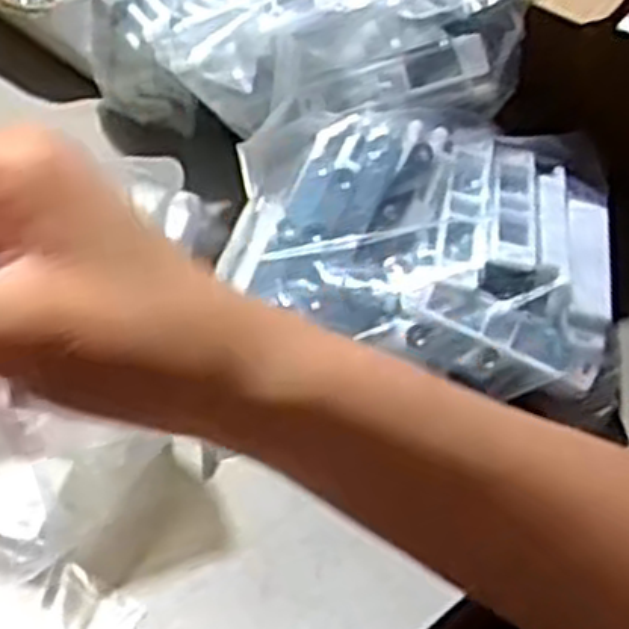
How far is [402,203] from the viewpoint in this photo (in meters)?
0.54

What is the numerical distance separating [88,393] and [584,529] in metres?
0.16

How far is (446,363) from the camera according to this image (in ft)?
1.70

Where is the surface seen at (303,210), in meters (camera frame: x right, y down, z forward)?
(-0.005, -0.047, 0.525)

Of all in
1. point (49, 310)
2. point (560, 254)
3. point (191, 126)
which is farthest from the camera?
point (191, 126)

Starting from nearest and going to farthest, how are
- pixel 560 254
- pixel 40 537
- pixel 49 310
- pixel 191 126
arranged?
1. pixel 49 310
2. pixel 40 537
3. pixel 560 254
4. pixel 191 126

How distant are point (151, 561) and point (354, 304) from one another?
14.3 centimetres

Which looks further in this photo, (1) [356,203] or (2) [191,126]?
(2) [191,126]

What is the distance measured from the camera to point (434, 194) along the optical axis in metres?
0.55

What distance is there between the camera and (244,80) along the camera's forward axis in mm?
536

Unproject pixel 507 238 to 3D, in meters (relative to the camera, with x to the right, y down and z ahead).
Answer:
(0.090, -0.036, 0.538)

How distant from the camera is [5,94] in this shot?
74.8 cm

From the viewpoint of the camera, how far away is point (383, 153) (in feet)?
1.75

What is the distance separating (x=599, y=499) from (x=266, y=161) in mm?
275

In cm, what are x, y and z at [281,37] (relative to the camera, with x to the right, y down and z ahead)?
(-1.5, -13.1, 54.8)

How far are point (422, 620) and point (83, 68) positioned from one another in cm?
43.2

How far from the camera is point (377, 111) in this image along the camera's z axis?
548 mm

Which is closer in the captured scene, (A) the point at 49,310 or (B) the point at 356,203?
(A) the point at 49,310

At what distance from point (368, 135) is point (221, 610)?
0.22 m

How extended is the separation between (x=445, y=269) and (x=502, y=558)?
18.6 cm

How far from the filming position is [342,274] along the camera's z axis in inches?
20.29

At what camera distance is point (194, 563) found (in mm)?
479
